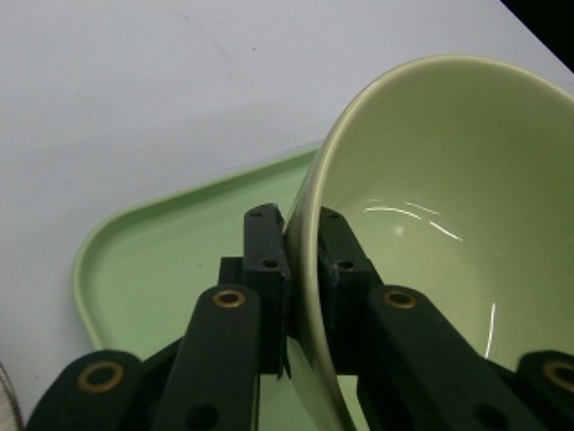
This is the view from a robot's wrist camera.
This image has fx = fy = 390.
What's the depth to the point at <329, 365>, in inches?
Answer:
2.9 inches.
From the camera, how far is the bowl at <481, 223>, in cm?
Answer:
17.5 centimetres.
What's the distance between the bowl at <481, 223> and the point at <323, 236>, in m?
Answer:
0.114 metres.
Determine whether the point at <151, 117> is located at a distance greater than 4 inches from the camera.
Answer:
Yes.
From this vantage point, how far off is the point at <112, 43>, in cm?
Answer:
22.8 centimetres.
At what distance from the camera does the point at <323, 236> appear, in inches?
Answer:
3.5 inches.
